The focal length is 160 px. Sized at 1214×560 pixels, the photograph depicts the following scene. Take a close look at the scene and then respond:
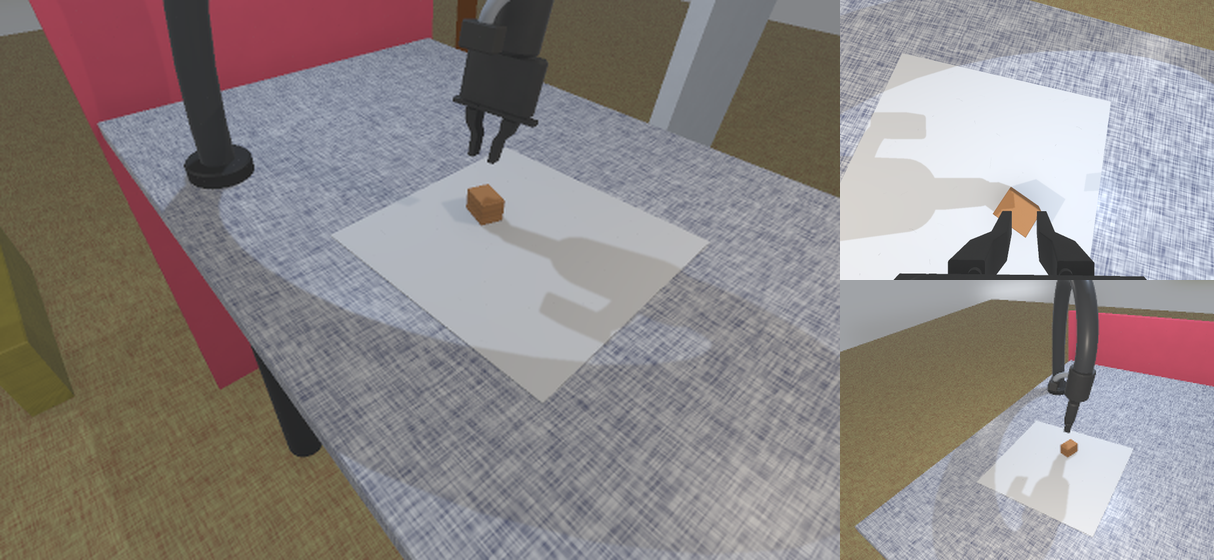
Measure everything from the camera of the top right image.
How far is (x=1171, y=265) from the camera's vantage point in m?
0.183

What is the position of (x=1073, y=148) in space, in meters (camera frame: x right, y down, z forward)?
(0.062, 0.011, 0.207)

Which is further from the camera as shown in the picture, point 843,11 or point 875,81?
point 843,11

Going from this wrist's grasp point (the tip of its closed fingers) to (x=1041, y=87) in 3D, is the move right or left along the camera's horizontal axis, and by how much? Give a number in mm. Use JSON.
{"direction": "right", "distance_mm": 22}

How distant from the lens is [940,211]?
186 mm

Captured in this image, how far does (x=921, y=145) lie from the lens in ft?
0.661

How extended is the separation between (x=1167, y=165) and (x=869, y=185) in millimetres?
382

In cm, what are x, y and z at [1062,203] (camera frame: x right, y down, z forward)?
(4.5, 7.9, 19.2)

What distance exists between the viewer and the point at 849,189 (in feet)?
0.616

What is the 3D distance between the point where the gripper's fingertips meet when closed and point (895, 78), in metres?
0.259

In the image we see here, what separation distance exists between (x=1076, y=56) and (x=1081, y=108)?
87 mm

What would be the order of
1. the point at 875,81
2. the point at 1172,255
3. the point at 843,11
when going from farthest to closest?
the point at 843,11
the point at 875,81
the point at 1172,255

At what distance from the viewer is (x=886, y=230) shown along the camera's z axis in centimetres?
18.0

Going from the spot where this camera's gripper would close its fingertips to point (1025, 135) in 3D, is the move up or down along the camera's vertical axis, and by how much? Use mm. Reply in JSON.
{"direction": "up", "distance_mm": 67}

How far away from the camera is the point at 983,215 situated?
0.186m

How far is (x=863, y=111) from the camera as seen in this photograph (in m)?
0.210

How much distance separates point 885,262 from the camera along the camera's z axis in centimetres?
17.4

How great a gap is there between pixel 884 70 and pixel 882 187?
16.4cm

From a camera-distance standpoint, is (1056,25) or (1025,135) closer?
(1025,135)

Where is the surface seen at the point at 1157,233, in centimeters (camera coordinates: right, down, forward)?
(16.0, 11.4, 19.0)

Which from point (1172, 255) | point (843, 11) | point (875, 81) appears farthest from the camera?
point (843, 11)

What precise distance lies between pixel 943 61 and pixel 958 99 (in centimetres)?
6.6

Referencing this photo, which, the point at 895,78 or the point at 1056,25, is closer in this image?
the point at 895,78

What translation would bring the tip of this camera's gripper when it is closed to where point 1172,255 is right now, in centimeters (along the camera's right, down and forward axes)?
(17.6, 7.8, 7.2)

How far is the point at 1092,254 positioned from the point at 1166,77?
271mm

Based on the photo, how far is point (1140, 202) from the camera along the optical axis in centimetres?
19.7

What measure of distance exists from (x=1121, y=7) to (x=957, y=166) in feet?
5.632
